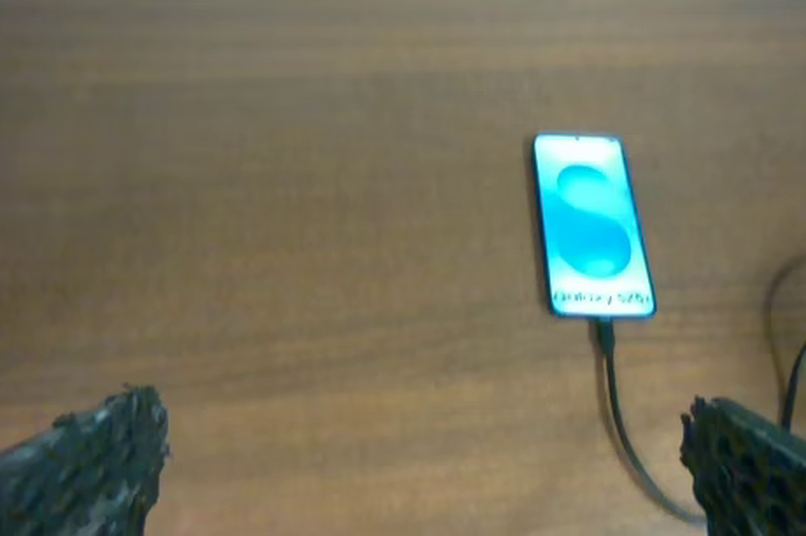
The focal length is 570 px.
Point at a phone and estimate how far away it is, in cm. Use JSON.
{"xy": [600, 281], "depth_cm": 40.3}
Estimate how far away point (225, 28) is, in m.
0.52
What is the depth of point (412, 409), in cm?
35.5
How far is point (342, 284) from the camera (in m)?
0.40
